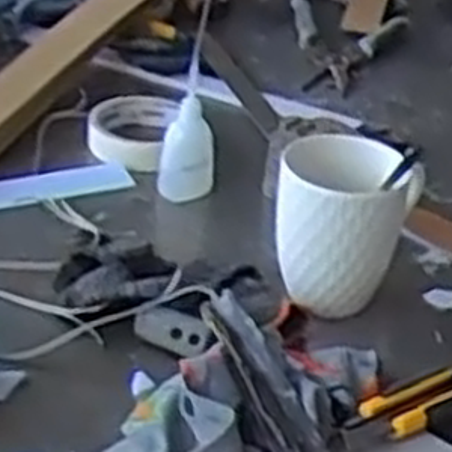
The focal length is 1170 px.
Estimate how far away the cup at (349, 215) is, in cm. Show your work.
Endpoints: (342, 133), (342, 318)
Real size: about 12.2 cm
Size in pixels = 318 - 133 = 185 px
Depth = focal length * real size / size in pixels = 1170 * 12.2 / 185 = 77.2 cm
